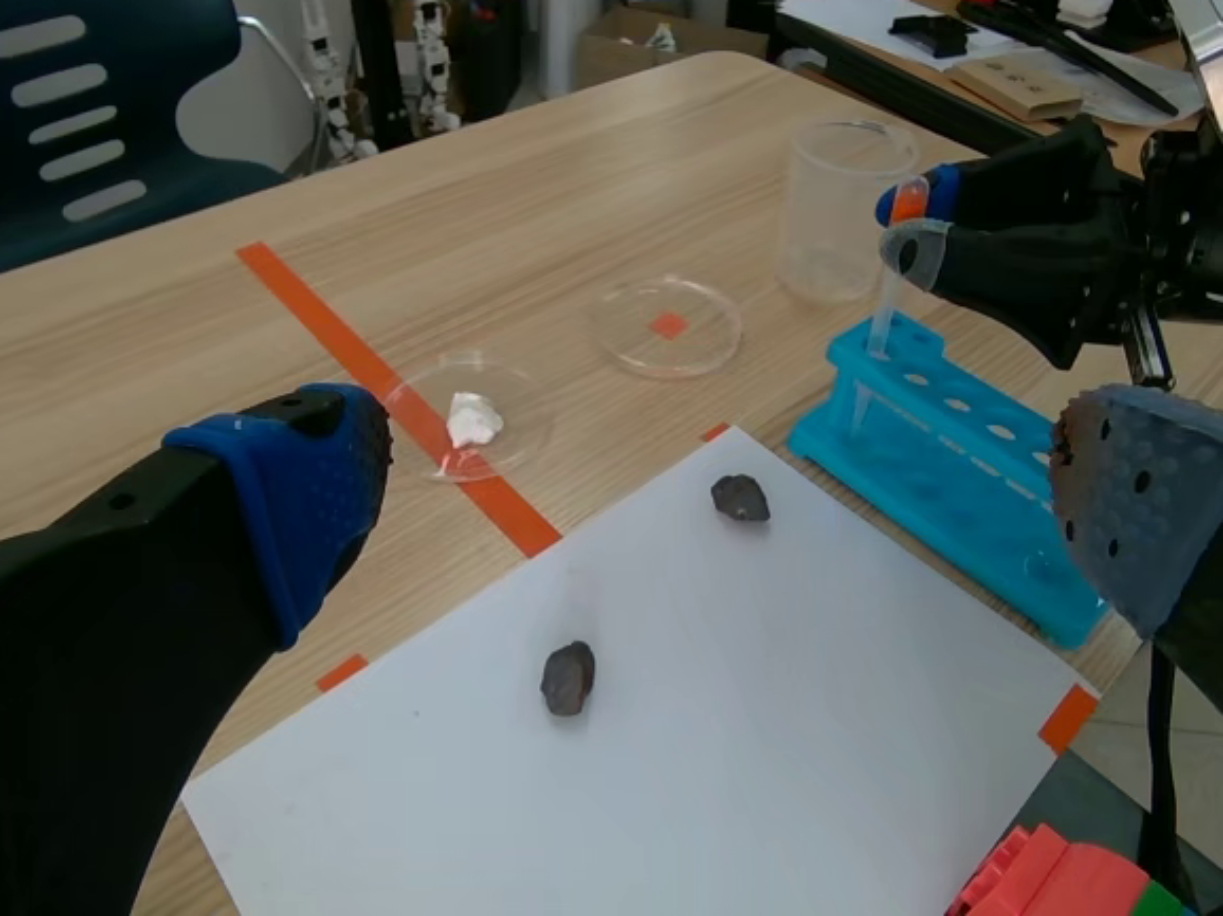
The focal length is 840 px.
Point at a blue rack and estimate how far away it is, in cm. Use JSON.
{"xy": [957, 483], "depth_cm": 40.1}
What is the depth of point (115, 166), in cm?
108.7
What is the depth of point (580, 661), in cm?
32.6
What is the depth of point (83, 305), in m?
0.491
